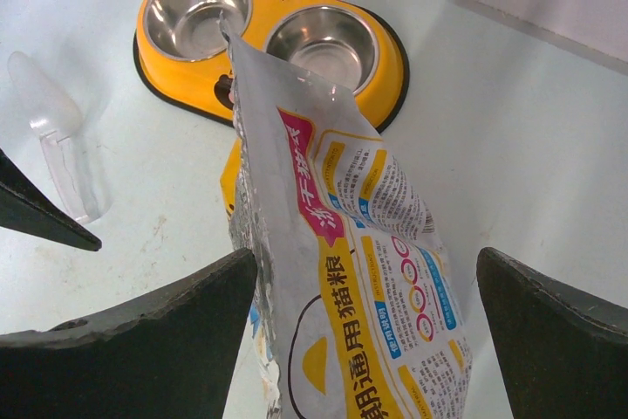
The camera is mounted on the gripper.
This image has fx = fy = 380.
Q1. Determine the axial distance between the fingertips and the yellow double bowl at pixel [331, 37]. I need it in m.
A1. For the fingertips to be even with the yellow double bowl, the arm must advance 0.397 m.

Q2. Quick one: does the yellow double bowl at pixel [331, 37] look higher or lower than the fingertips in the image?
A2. The yellow double bowl at pixel [331, 37] is higher in the image.

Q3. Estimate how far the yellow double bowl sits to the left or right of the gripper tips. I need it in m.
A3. The sideways correction needed to align the end effector with the yellow double bowl is 0.044 m left.

